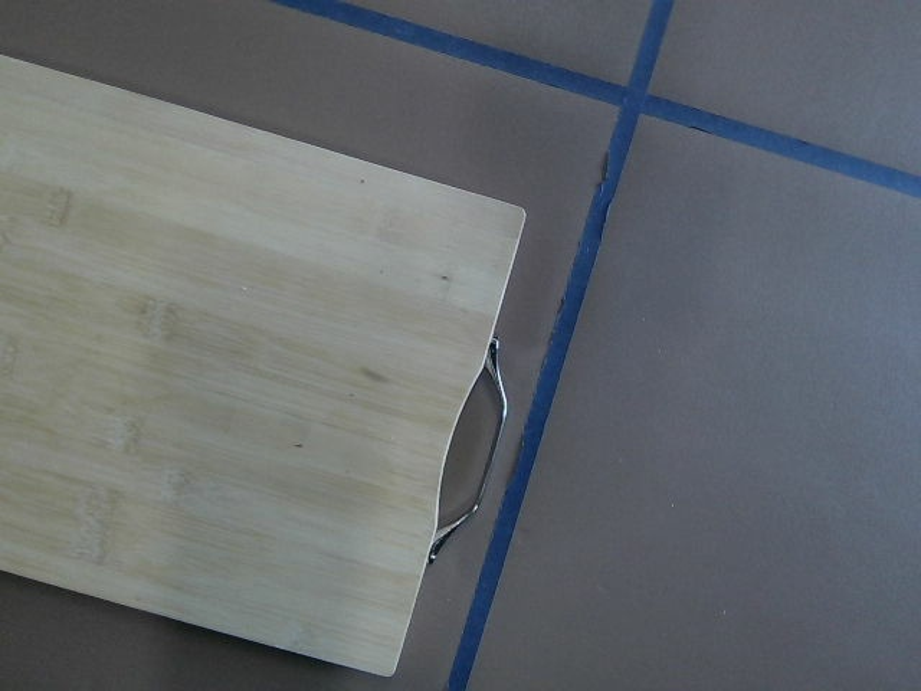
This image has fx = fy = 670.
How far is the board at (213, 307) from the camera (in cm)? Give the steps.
True span ≈ 24.1 cm
Opposite edges: (128, 604), (264, 133)
Apparent span = √((264 − 128)² + (604 − 133)²) = 490 px
Depth = focal length × true span ÷ apparent span = 670 × 24.1 ÷ 490 = 33.0 cm
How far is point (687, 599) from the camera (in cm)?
34.3
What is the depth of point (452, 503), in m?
0.34
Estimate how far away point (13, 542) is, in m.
0.32
